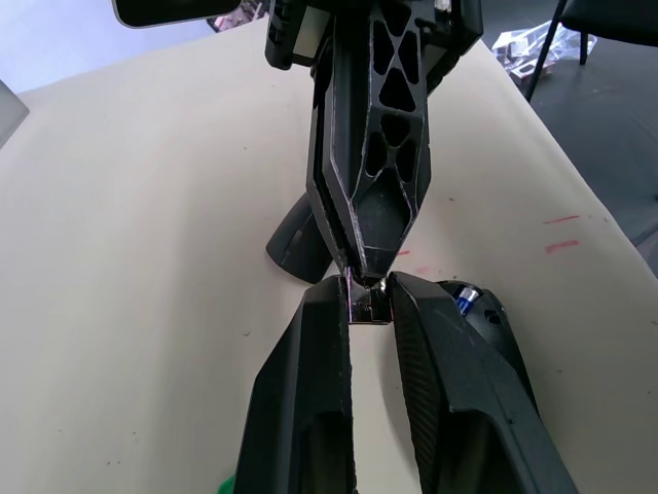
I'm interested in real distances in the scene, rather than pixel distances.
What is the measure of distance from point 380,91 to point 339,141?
0.059 ft

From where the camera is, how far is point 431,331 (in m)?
0.071

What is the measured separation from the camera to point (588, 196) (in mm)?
271

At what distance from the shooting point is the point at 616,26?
93.1 cm

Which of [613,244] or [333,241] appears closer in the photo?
[333,241]

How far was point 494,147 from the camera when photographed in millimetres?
318

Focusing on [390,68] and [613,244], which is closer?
[390,68]

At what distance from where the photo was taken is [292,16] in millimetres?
127

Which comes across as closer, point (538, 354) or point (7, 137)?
point (538, 354)

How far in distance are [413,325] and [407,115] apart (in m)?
0.057

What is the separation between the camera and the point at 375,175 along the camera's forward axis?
0.103 m

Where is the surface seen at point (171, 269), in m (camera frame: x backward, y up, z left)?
(-0.325, -0.018, 0.129)

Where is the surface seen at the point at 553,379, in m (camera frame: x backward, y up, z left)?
(-0.207, -0.068, -0.116)

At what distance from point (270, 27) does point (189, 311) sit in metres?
0.217

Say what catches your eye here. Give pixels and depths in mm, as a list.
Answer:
- tiny receiver (366,302): 100 mm

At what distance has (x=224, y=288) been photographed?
298 mm

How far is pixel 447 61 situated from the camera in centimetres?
13.4
